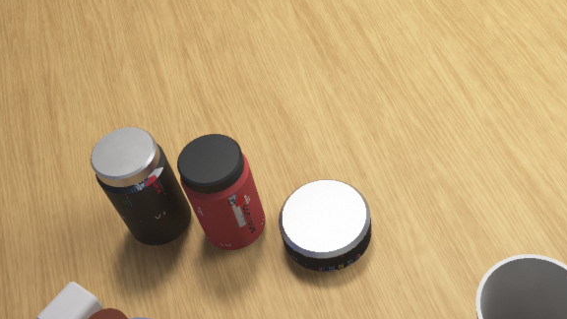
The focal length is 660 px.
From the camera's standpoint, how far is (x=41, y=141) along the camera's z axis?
0.751 m

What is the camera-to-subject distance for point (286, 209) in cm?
60.9

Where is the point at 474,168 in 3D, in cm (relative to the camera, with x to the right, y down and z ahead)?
(19.2, 0.9, 64.7)

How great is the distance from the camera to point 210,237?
0.620 m

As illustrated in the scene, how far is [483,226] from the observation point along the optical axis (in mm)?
606

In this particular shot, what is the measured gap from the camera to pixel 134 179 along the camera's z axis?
0.562m

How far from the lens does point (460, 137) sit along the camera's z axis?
0.673 metres

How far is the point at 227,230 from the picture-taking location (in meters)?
0.597

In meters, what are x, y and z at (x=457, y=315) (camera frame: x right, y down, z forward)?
(0.151, 0.136, 0.559)

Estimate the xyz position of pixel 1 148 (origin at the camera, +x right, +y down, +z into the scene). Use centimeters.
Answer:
(-30.8, -1.2, 75.3)

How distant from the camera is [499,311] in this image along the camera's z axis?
521 mm

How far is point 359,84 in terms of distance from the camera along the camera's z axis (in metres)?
0.737
